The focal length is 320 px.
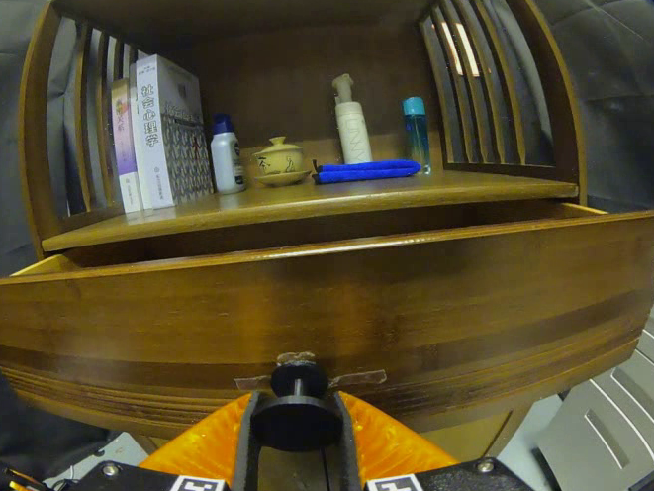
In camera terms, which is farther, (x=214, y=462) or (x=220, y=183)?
(x=220, y=183)

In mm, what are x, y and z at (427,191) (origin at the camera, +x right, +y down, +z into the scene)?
(79, -48, 242)

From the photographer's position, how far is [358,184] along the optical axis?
1.177 feet

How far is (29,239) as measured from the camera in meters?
0.577

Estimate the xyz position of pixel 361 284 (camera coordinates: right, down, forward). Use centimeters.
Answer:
(1.5, 1.9, 13.9)

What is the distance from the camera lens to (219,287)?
0.137 meters

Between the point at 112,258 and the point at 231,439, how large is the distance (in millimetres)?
284

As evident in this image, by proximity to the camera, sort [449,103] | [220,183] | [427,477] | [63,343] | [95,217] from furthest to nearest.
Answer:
[449,103], [220,183], [95,217], [63,343], [427,477]

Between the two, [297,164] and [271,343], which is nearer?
[271,343]

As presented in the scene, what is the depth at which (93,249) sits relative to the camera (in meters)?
0.269

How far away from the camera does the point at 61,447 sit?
1.693 feet

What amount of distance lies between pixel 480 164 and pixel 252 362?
0.442m

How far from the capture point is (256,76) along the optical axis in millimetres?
507

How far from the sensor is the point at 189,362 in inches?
5.69

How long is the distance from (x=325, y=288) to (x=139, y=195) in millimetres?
373

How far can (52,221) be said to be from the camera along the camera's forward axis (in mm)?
249

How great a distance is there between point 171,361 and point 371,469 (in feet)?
0.389

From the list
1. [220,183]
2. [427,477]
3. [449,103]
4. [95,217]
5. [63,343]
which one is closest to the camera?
[427,477]

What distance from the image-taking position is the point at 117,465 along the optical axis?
0.055 metres

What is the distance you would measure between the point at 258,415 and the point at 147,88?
431 mm

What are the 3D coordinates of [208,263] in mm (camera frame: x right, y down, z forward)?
(-51, 9, 134)

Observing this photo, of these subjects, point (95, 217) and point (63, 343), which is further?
point (95, 217)

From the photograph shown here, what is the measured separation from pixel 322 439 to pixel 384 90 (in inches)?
23.61
